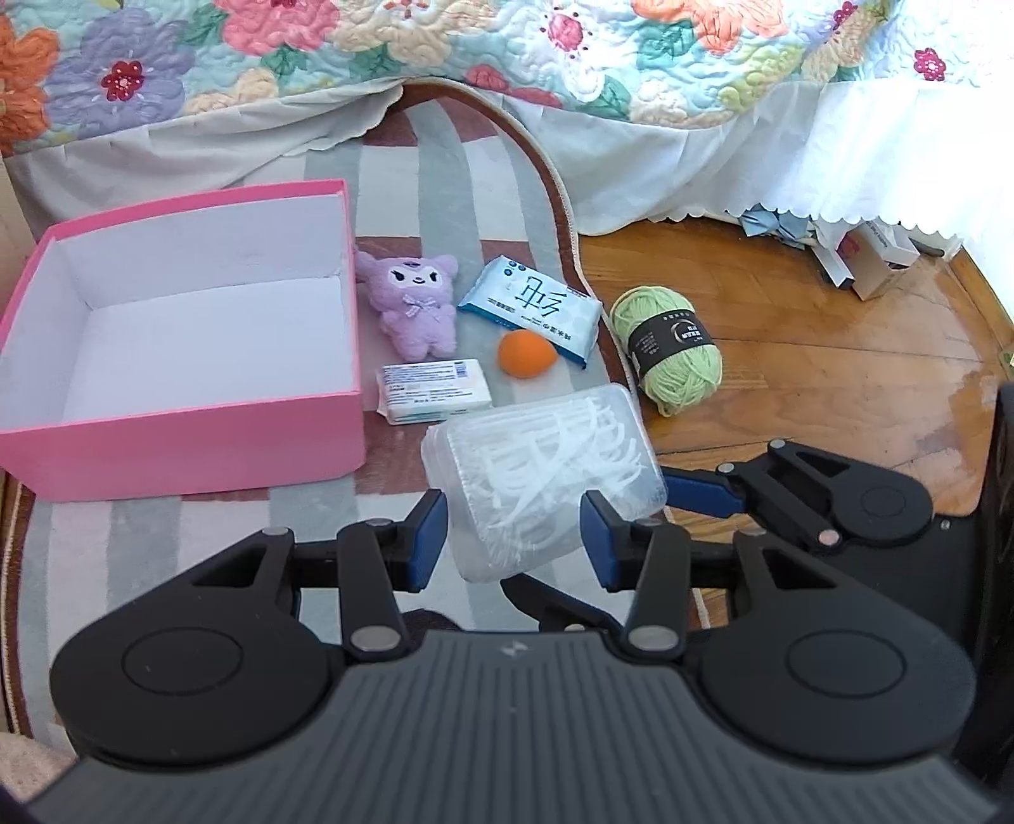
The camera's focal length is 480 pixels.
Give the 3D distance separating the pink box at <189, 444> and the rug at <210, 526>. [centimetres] 8.2 cm
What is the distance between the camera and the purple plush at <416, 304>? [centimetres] 37.3 cm
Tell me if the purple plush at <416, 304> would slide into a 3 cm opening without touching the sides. no
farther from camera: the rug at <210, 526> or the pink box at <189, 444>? the rug
